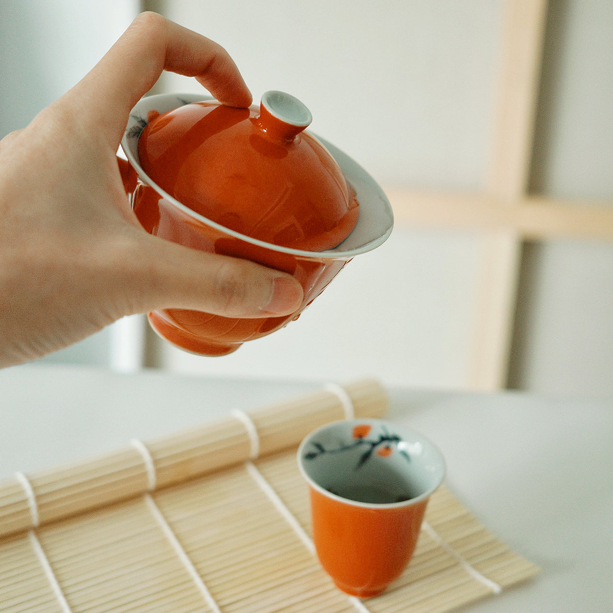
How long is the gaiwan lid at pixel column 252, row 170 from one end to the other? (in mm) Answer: 79
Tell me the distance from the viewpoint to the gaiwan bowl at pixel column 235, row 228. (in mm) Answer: 333
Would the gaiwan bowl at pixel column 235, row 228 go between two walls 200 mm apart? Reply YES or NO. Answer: YES
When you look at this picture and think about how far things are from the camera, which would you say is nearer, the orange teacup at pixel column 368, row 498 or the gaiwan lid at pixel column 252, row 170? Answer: gaiwan lid
